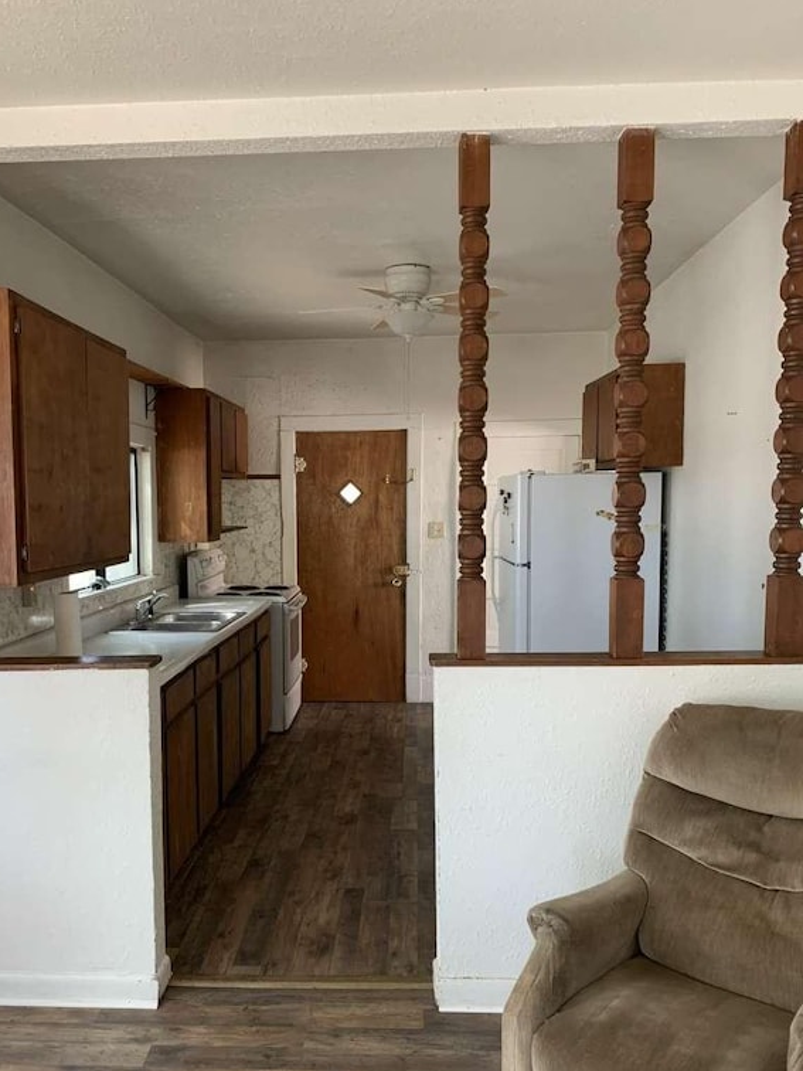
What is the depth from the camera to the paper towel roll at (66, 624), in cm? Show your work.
Opposite edges: (66, 591), (70, 658)
Physical size across the line of sight ≈ 23.9 cm
Size in the image = √((70 - 66)² + (658 - 591)²) = 67 px
Focal length ≈ 960 px
Distance from the camera = focal length · physical size / size in the image = 960 · 23.9 / 67 = 342.4 cm
